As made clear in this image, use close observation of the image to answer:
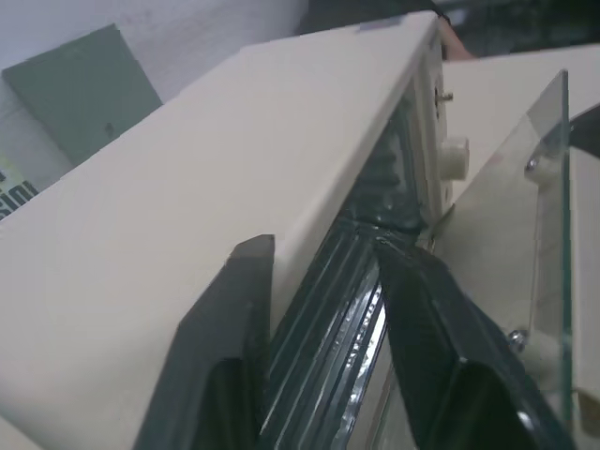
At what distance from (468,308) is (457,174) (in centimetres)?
24.8

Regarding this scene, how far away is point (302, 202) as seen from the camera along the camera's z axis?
5.04 inches

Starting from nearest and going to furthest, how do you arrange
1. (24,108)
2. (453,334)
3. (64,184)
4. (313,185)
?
(453,334) < (313,185) < (64,184) < (24,108)

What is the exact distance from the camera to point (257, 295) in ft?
0.23

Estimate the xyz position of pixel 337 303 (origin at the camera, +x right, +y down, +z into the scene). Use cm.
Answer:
(2.8, 5.8, 27.7)

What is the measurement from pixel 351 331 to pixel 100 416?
19.5 centimetres

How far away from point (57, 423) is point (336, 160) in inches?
4.56

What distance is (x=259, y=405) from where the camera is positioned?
0.07 meters

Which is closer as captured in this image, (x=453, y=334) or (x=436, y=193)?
(x=453, y=334)

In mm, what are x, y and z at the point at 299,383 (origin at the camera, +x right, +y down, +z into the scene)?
(0, 101, 237)

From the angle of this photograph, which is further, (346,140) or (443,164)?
(443,164)

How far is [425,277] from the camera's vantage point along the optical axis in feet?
0.24

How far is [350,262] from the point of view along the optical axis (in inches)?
12.04

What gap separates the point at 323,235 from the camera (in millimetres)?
127

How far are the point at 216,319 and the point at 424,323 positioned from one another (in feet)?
0.12

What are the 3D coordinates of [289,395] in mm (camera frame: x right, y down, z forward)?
(-7, 107, 233)

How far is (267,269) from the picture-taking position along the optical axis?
81 mm

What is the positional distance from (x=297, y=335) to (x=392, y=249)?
0.19 m

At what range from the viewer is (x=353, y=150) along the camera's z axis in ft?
0.48

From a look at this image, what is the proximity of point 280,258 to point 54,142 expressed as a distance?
1.690 feet

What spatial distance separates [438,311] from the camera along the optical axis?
0.212ft

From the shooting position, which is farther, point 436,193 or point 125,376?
point 436,193

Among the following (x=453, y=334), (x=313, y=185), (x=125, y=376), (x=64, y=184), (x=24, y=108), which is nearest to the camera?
(x=453, y=334)
